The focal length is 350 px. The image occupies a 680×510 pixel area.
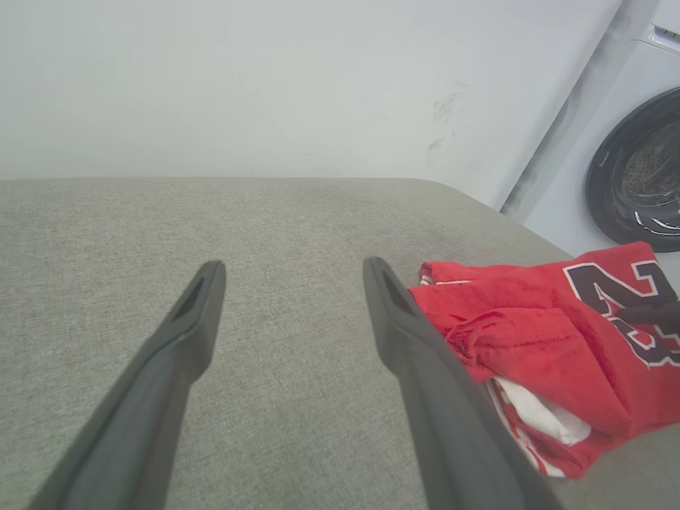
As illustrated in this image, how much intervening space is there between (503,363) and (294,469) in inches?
5.84

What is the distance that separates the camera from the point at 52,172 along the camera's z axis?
0.450 metres

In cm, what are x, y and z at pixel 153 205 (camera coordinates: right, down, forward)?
(-18.2, -4.9, 32.3)

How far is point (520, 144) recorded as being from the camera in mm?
1166

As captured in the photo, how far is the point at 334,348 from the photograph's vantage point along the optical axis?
0.785ft

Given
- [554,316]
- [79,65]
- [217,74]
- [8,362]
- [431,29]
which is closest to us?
[8,362]

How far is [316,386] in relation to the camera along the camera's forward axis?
0.212 meters

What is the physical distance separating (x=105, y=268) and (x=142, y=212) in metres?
0.090

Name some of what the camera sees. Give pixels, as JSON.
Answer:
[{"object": "washer", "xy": [675, 163]}]

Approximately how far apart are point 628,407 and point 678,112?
109.8cm

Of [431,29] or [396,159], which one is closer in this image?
[431,29]

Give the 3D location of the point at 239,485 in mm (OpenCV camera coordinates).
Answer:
(-47, 107, 159)

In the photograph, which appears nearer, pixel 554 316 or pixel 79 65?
pixel 554 316

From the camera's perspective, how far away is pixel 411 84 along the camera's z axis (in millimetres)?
734

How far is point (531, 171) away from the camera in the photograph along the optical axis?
1296 millimetres

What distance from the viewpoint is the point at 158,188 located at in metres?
0.360

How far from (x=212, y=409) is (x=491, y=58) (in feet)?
3.141

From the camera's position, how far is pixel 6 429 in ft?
0.456
